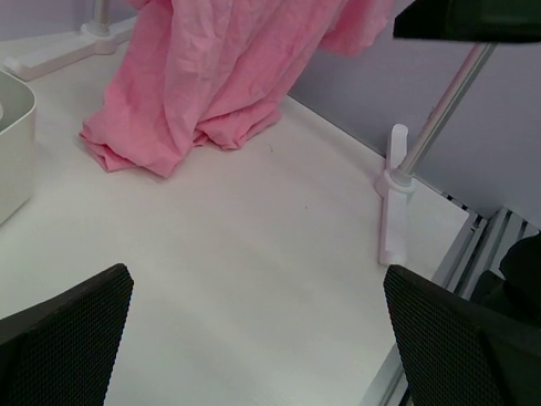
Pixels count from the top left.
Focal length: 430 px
camera to point [437, 175] distance pls
(1) 802 millimeters
(2) 387 millimeters
(1)
From this vantage point, how far off is point [235, 84]?
(1) 592 millimeters
(2) 355 millimeters
(1)
Taking 1000 millimeters as the threshold, is point [470, 257] beyond it from the camera?
(1) No
(2) Yes
(1)
Pick the farther one: point [433, 237] or point [336, 374].
(1) point [336, 374]
(2) point [433, 237]
(2)
How much larger is the depth of point [480, 167] than that of point [210, 50]?
(1) 564 millimeters
(2) 279 millimeters
(2)
Estimate the distance that separates point [235, 84] and point [210, 50].
(1) 56 millimeters
(2) 118 millimeters
(2)
